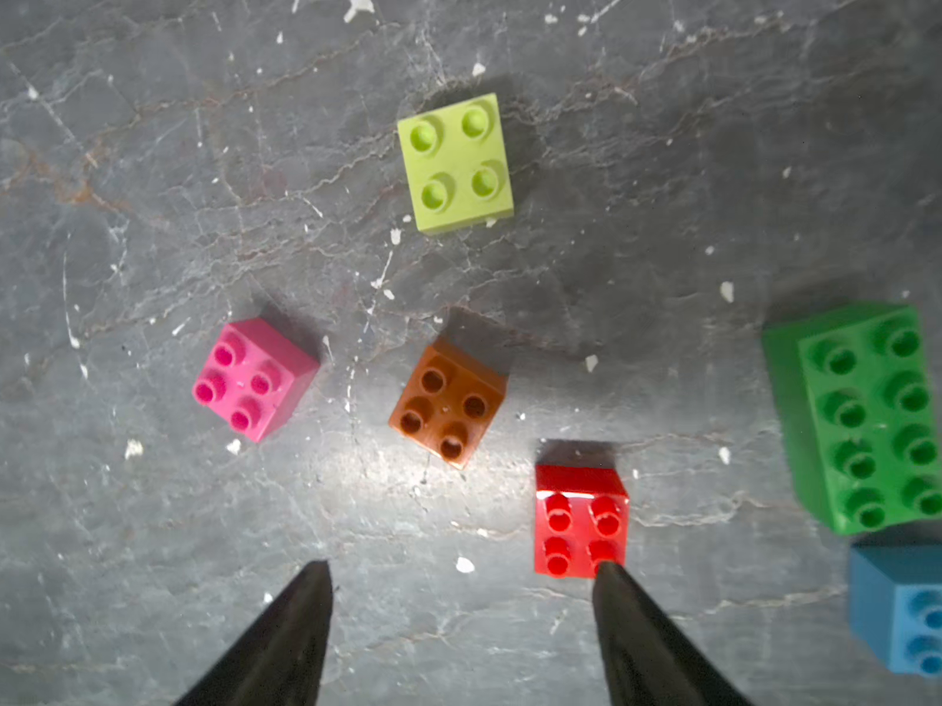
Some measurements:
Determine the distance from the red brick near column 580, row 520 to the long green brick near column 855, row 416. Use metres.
About 0.089 metres.
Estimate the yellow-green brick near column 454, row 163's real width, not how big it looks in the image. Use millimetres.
Around 32 millimetres across.
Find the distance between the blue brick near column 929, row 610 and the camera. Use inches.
It's about 5.0 inches away.
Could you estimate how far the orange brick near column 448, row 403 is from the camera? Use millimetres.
Somewhere near 139 millimetres.
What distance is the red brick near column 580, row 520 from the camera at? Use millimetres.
Depth: 140 millimetres.
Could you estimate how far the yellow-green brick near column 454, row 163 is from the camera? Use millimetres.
It's 123 millimetres away.
